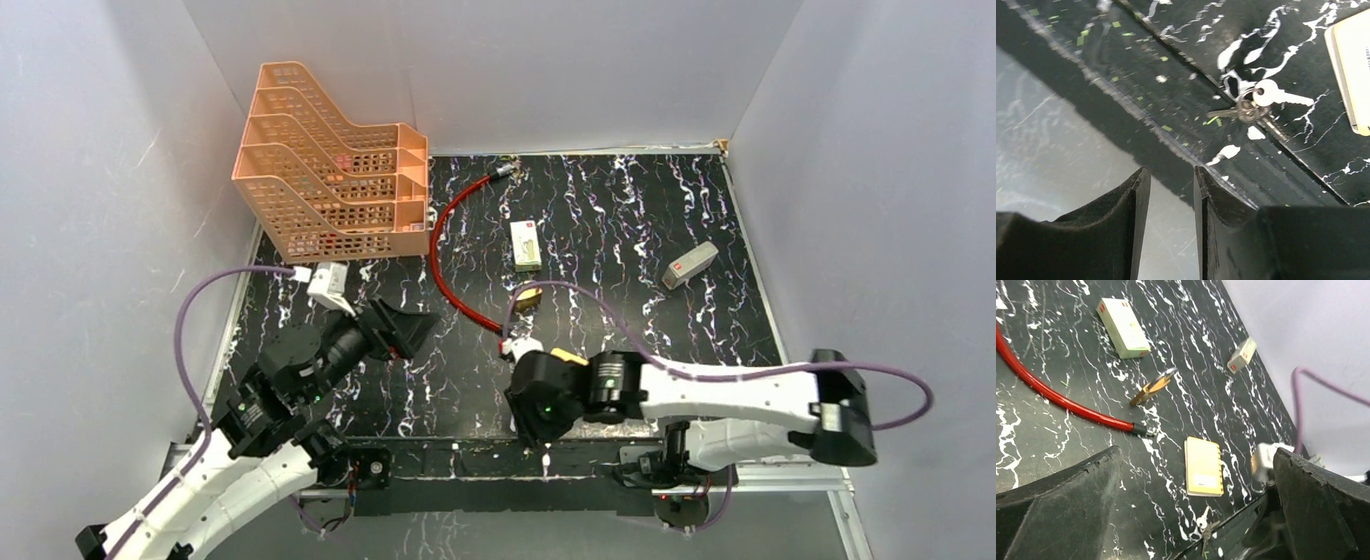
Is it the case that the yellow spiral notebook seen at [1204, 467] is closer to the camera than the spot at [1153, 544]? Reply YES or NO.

NO

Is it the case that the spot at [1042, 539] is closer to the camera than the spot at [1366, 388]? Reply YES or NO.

YES

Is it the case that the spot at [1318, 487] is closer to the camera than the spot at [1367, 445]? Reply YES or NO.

YES

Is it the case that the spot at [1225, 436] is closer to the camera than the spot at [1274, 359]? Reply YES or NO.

YES

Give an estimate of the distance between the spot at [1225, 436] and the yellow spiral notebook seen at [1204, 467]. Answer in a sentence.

distance from the spot at [1225, 436] to the yellow spiral notebook seen at [1204, 467] is roughly 11.6 cm

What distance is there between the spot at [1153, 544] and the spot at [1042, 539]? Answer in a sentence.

The estimated distance from the spot at [1042, 539] to the spot at [1153, 544] is 33.7 cm.

